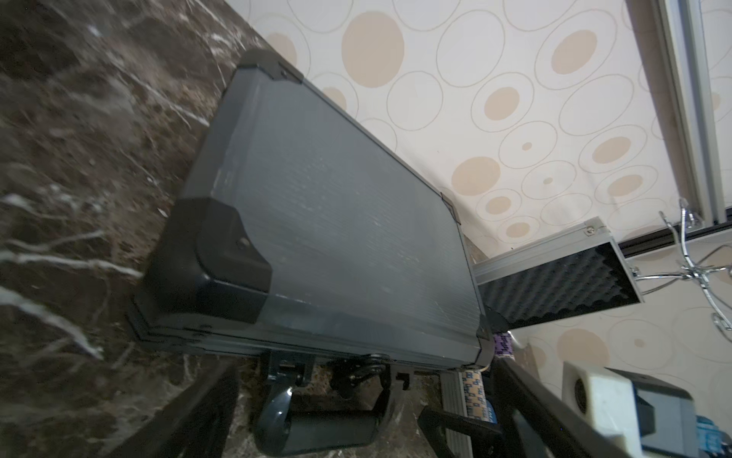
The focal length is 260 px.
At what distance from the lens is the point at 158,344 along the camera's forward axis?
15.4 cm

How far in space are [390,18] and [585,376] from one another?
0.467 meters

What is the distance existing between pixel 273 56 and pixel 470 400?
1.370ft

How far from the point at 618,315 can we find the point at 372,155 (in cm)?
78.2

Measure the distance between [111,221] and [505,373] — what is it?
248mm

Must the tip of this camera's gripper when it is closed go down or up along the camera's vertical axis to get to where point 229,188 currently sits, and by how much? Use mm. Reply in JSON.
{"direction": "up", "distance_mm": 70}

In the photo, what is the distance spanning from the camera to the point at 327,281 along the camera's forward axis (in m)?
0.156

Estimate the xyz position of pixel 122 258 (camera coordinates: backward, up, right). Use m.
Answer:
(-0.175, -0.019, -0.165)

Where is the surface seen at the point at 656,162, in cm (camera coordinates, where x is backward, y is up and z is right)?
(-52.1, 12.8, 59.9)

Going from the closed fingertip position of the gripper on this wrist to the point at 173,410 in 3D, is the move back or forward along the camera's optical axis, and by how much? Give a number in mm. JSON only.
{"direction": "back", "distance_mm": 27}

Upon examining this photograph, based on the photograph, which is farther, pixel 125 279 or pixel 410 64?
pixel 410 64

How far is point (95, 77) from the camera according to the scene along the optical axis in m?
0.208

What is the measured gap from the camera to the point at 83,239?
6.52 inches

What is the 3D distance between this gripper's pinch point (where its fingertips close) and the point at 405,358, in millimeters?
144

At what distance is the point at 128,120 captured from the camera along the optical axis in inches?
8.38

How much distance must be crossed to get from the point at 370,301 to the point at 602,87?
55.0cm

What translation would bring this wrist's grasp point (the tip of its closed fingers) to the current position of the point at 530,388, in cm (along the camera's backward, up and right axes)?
(1.8, 0.6, 5.0)

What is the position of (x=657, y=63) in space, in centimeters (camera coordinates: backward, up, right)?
(-40.1, 24.4, 46.3)

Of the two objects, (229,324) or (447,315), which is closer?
(229,324)

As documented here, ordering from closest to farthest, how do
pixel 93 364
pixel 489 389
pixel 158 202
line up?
pixel 93 364
pixel 158 202
pixel 489 389

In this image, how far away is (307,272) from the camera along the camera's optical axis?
0.487 ft

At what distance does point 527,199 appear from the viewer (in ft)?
2.058

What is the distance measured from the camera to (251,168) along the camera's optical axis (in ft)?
0.497

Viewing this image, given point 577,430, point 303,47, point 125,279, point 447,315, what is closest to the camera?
point 577,430

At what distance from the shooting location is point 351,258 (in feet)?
0.596

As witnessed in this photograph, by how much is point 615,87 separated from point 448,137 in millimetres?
274
